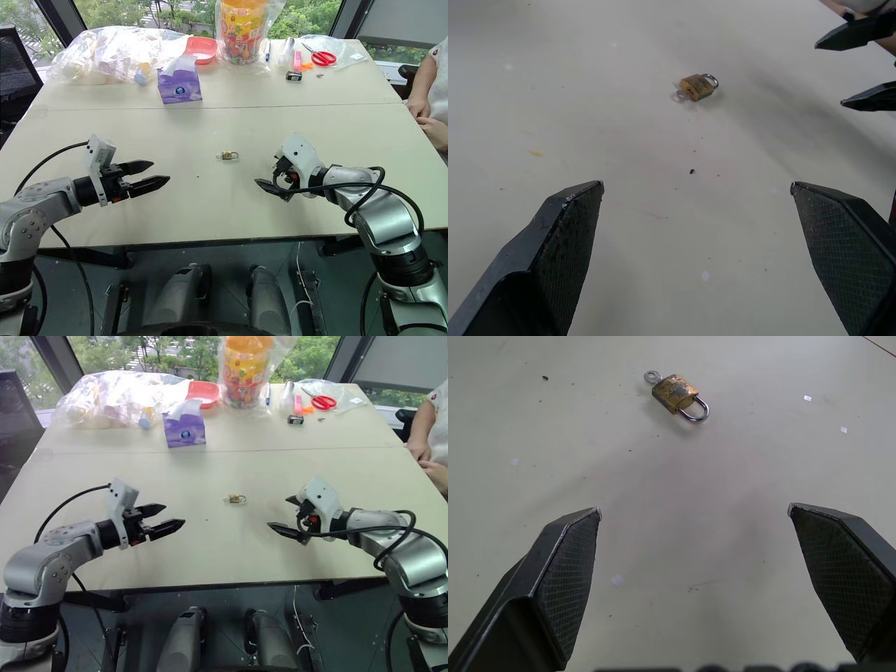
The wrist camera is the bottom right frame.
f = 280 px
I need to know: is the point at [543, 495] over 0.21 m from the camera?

no

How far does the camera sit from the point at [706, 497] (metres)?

0.140

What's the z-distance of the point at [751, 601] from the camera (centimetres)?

11.1

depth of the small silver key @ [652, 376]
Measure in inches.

7.0

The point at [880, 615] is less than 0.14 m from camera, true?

yes

